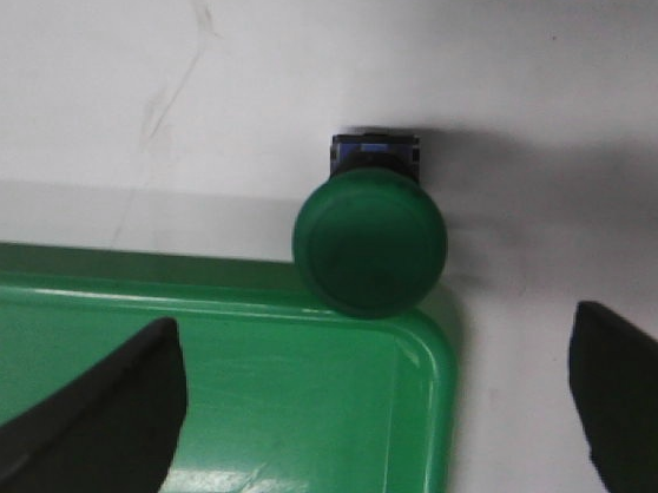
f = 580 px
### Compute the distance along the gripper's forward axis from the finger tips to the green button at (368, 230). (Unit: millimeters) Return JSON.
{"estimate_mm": 34}

